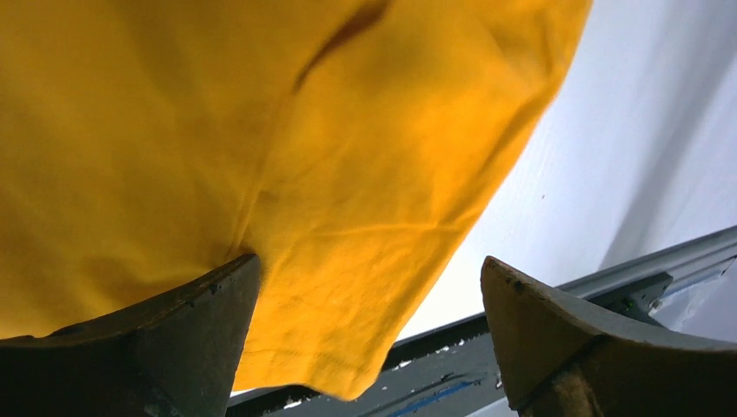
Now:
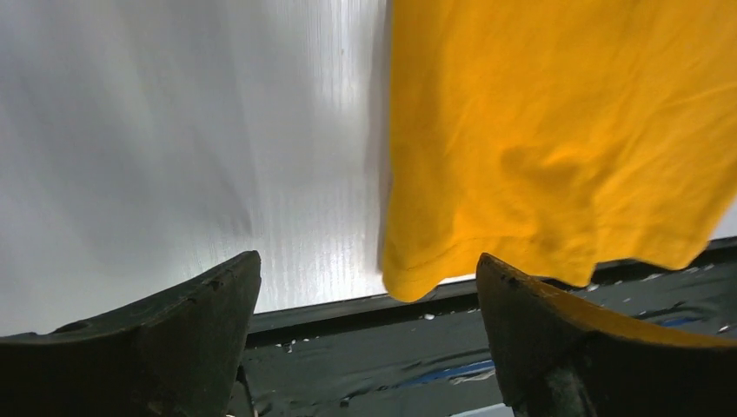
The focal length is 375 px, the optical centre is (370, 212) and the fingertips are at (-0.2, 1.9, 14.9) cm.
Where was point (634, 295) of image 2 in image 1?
[389, 384]
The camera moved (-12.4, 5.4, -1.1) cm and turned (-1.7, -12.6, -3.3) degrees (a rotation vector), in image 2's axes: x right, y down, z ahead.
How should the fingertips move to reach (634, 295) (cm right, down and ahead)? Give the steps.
Same point in image 1: (389, 384)
Lens distortion: small
Corrected for the turn = (389, 384) rotated by (1.7, 12.6, 3.3) degrees = (463, 379)
Disparity in x = 463 - 634 = -171 px
Pixels from centre = 463 - 370 = 93 px
Depth = (focal length * move right - pixels from centre * move ahead) / disparity = (375 * (-12.4) - 93 * (-1.1)) / (-171) = (-4650 - (-102.3)) / (-171) = -4547.7 / (-171) = 26.6 cm
Right of the camera ≈ 19.0 cm
Down from the camera ≈ 6.0 cm
From the fingertips = (right, down, depth) - fingertips = (19.0, 6.0, 26.6) - (-0.2, 1.9, 14.9) = (19.2, 4.1, 11.7) cm
Would closing now pinch that exact spot? no
